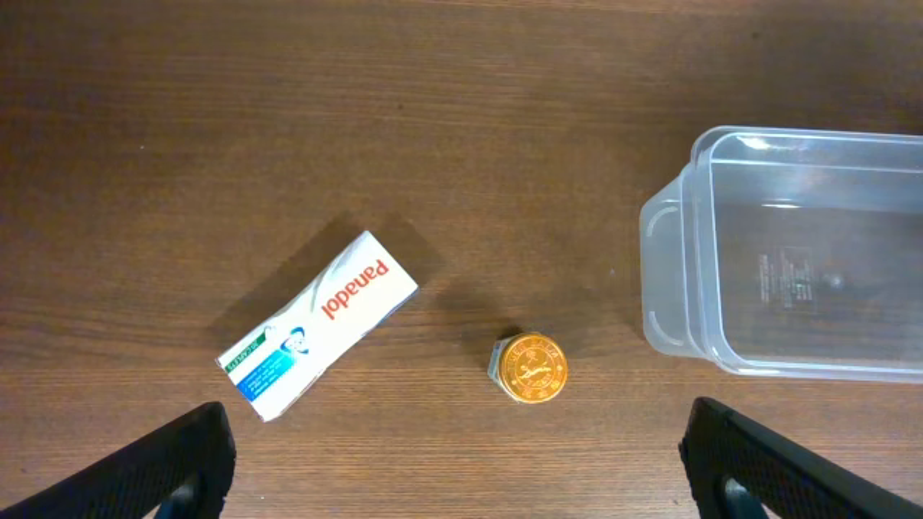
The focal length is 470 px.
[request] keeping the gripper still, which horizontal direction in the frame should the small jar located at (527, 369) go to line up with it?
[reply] Left
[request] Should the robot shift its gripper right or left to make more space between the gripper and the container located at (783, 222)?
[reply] Left
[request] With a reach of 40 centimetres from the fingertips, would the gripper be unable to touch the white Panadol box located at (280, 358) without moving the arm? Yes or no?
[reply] No
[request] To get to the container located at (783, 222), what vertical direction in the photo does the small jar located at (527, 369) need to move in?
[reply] Up
